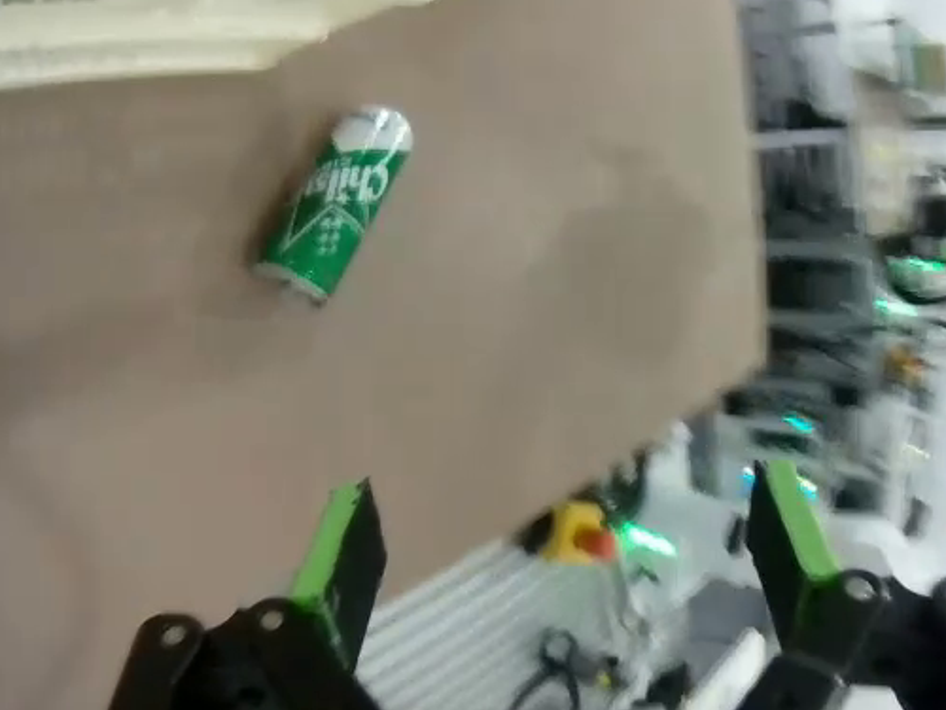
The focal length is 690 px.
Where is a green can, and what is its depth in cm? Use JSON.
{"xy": [311, 247], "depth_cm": 39.6}
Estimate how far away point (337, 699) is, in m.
0.080
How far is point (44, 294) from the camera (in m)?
0.314
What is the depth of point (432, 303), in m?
0.534
